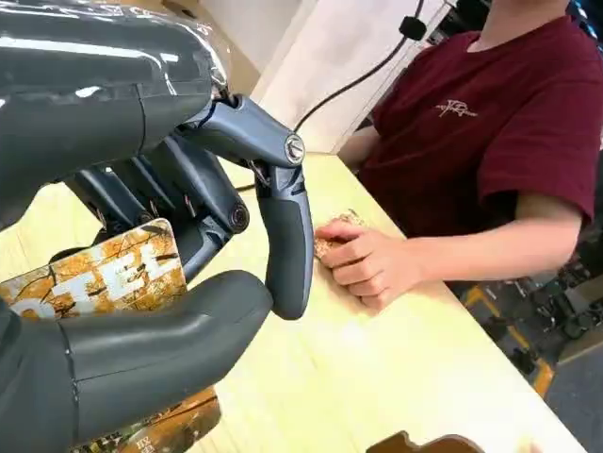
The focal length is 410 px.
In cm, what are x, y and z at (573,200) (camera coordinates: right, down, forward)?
(30.7, -2.9, 47.9)

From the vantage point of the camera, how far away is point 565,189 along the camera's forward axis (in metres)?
0.48

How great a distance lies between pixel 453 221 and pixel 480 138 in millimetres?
137

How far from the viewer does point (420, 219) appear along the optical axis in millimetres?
699

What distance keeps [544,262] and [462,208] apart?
0.18 m

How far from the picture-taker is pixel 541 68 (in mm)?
557

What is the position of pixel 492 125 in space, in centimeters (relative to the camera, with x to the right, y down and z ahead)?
(26.6, -14.2, 58.5)

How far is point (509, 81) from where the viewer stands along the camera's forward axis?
581mm

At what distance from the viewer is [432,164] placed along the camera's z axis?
65.3cm

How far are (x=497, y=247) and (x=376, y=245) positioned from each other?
0.16m

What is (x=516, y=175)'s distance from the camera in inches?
20.18

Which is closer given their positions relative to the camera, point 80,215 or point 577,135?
point 80,215

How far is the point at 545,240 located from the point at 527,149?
11.8 cm

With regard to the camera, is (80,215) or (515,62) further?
(515,62)

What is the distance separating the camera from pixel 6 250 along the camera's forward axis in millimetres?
223

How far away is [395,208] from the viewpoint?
73.2cm
